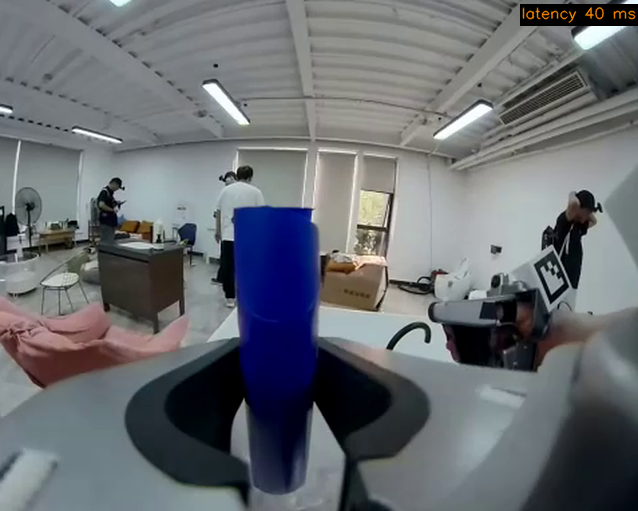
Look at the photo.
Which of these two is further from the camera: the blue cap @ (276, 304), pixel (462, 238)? pixel (462, 238)
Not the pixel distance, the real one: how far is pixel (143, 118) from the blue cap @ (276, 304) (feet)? about 15.6 feet
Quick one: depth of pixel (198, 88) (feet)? about 6.4 feet
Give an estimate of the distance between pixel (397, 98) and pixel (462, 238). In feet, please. about 10.4 feet
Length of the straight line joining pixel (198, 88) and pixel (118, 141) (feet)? about 7.7 feet
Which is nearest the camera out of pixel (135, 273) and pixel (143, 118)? pixel (135, 273)
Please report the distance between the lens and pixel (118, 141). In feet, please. about 7.9 feet
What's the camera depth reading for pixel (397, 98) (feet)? about 7.7 feet
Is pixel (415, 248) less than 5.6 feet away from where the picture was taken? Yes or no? no
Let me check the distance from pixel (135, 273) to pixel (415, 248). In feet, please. about 15.1 feet
